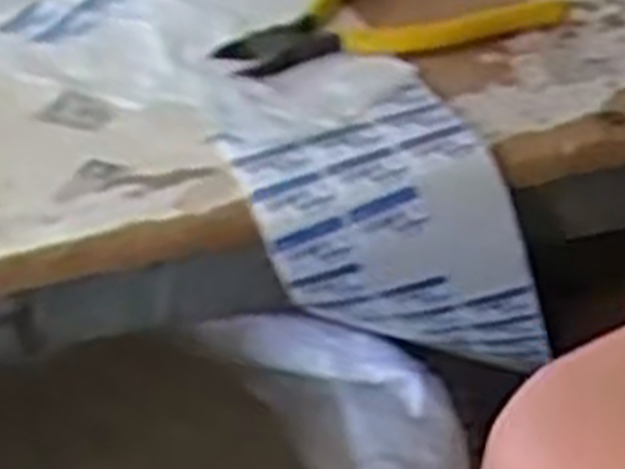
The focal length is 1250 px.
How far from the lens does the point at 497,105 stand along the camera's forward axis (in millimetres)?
587

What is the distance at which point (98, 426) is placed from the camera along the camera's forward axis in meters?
0.808

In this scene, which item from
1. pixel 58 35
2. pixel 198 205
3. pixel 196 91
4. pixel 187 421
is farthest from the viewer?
pixel 187 421

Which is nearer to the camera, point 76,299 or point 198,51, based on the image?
point 76,299

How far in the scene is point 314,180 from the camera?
0.548 m

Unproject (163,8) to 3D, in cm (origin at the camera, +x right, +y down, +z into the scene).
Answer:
(-8.0, -12.3, 68.7)

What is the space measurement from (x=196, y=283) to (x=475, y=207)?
12.6cm

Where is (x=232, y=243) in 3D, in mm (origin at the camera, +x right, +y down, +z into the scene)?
(-34, 4, 537)

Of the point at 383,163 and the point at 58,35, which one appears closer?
the point at 383,163

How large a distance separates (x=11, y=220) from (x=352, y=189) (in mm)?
146

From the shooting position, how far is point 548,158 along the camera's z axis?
552 millimetres

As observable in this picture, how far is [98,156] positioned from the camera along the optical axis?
1.906ft

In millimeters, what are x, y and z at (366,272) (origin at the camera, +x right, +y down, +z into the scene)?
(24, 17, 556)

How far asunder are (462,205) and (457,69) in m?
0.095

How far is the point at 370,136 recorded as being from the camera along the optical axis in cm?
56.4

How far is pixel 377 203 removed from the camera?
0.542 metres

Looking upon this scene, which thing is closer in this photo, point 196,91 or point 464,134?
point 464,134

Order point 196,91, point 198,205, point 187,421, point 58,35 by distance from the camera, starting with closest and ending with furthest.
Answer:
point 198,205 → point 196,91 → point 58,35 → point 187,421

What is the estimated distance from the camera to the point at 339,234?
1.778 ft

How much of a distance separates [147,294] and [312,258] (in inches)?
2.86

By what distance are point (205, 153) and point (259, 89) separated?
5.6 centimetres

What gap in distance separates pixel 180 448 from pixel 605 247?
342 millimetres

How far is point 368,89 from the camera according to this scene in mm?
597
